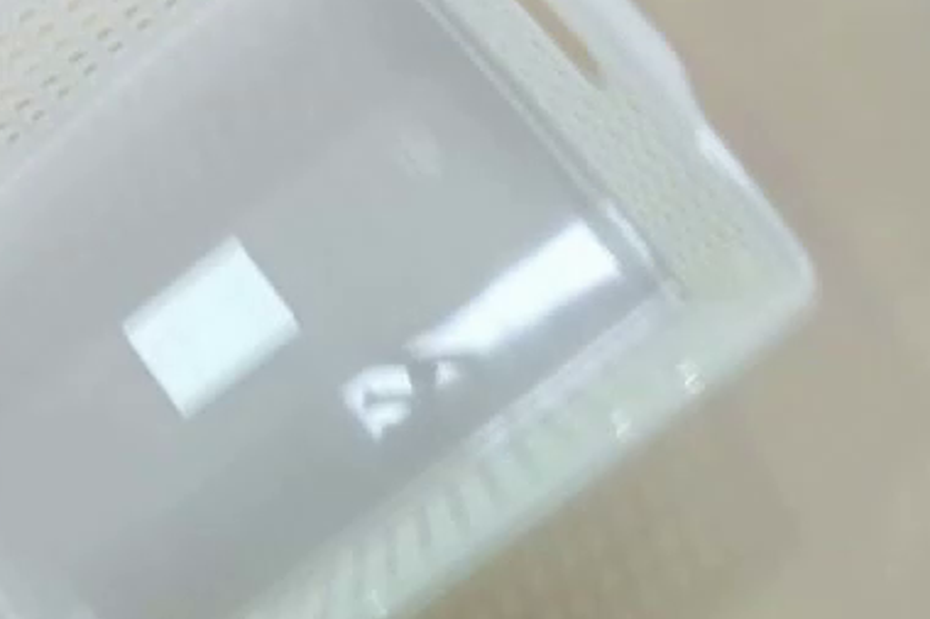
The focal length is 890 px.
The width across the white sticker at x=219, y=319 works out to 5.1 cm.
